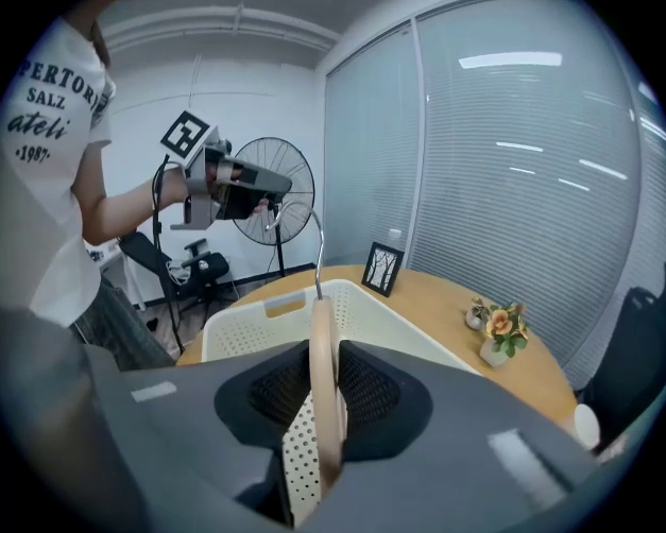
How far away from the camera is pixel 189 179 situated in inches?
5.15

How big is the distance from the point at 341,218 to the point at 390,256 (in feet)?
3.59

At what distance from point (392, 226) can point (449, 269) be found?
45.1cm

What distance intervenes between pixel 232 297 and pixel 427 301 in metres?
1.81

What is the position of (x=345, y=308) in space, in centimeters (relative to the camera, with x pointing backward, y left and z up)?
(-31.5, -2.6, -8.4)

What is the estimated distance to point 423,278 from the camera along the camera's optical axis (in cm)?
60.0

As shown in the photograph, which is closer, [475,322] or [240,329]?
[240,329]

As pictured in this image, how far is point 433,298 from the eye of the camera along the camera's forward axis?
0.48 meters

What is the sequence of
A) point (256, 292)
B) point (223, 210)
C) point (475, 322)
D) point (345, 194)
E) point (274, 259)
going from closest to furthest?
point (223, 210), point (475, 322), point (256, 292), point (345, 194), point (274, 259)

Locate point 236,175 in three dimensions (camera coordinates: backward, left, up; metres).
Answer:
(-0.168, 0.122, 0.115)

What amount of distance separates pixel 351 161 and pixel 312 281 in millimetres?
1142

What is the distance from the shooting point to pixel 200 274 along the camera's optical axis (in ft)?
3.66

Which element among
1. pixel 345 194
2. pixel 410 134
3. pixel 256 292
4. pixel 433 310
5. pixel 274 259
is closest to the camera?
pixel 433 310

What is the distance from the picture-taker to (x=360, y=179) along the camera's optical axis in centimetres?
115.6

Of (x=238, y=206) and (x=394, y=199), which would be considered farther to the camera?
(x=394, y=199)

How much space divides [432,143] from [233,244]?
1898 millimetres

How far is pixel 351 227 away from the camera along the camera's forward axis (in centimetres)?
139.4

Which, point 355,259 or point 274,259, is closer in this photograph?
point 355,259

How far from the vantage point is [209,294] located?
1435mm

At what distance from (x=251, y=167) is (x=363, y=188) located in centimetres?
114.4

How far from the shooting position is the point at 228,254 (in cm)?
158.3

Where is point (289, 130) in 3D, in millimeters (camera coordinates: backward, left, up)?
(-1290, 434, 1376)

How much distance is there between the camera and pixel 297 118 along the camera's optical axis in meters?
1.26
